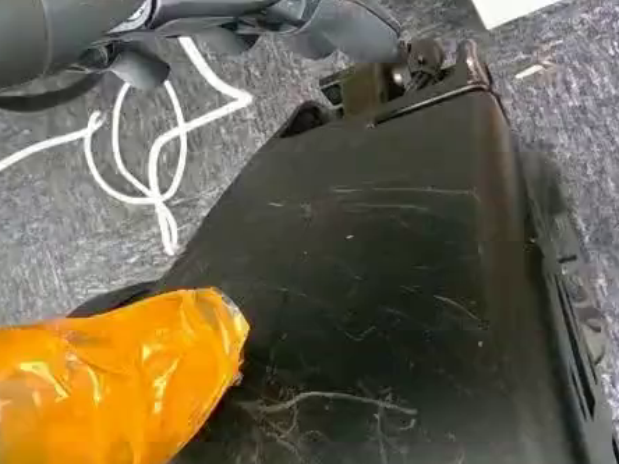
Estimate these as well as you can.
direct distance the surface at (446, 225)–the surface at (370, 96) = 12.2 cm
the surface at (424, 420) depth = 9.9 cm
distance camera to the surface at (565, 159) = 64.3 cm
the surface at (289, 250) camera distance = 15.2 cm
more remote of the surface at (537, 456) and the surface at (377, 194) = the surface at (377, 194)
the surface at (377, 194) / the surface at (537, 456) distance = 8.0 cm
